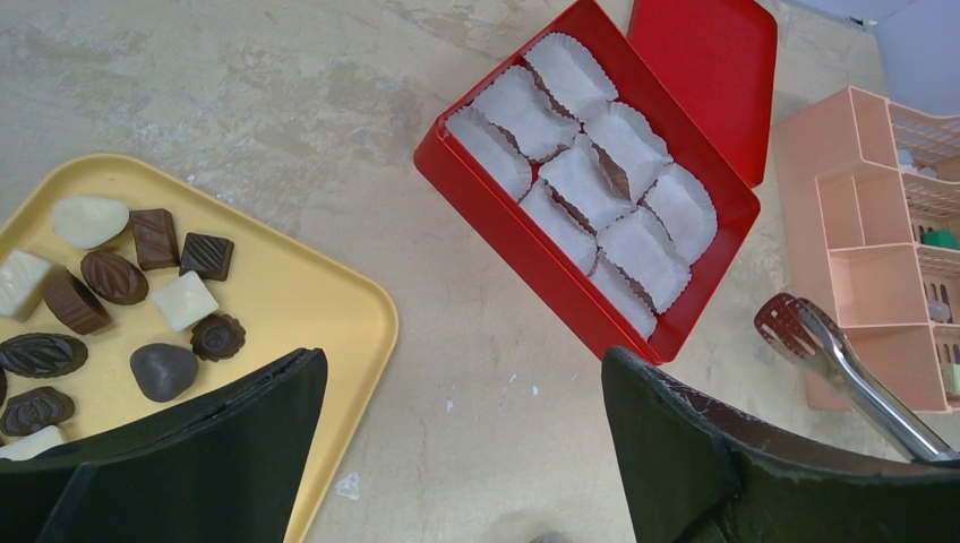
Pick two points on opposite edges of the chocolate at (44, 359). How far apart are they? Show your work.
Physical span ≈ 2.3 cm
Edges: (44, 333), (44, 377)
Apparent span = 377 - 333 = 44 px
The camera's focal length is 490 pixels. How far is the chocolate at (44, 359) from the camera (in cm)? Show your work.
Distance = focal length · physical span / apparent span = 490 · 2.3 / 44 = 25.6 cm
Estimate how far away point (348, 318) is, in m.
0.332
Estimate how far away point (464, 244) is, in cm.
38.2
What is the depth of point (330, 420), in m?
0.315
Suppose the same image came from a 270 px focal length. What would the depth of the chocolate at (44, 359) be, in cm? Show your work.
Distance = focal length · physical span / apparent span = 270 · 2.3 / 44 = 14.1 cm
